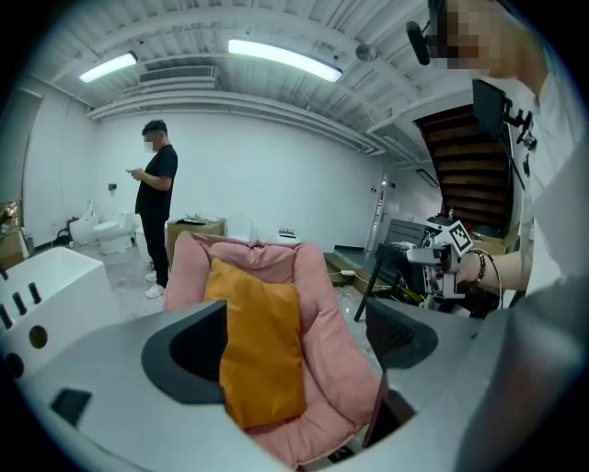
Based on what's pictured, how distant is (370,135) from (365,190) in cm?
122.1

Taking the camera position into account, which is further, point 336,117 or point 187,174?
point 336,117

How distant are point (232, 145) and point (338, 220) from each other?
2463 millimetres

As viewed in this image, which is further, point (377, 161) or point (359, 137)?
point (377, 161)

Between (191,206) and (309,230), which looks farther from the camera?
(309,230)

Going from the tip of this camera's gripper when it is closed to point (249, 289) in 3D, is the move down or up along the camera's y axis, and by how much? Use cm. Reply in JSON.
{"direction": "down", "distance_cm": 12.8}

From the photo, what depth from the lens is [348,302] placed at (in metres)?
1.62

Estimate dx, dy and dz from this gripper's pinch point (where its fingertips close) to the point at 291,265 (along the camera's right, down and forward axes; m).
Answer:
(-0.040, 0.093, 0.543)

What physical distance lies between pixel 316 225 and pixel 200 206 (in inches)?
84.65

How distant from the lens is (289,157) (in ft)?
7.50

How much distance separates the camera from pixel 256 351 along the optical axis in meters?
0.32

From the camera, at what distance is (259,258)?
57.6cm

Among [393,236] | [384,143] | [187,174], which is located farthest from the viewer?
[384,143]

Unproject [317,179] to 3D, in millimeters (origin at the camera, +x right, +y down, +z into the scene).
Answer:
(362, -1066, 2525)

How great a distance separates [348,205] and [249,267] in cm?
275.2

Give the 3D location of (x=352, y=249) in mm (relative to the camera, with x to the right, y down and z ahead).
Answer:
(1305, 336, 3168)

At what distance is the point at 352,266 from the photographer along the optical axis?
7.533ft

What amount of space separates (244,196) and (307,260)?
79.07 inches

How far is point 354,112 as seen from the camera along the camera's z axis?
1860 mm

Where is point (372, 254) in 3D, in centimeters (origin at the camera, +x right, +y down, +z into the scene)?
(177.8, 47.1, 308.6)

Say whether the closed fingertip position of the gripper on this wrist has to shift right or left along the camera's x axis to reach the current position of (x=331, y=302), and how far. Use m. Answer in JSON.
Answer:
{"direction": "right", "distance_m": 0.129}

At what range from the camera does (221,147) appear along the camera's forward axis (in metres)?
1.92

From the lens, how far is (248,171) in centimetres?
215.0

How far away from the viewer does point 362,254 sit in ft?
9.66

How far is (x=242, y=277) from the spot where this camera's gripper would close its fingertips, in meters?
0.40

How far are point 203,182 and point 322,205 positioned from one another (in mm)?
2187

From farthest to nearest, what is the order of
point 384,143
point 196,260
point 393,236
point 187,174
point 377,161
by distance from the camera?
point 377,161
point 384,143
point 187,174
point 393,236
point 196,260
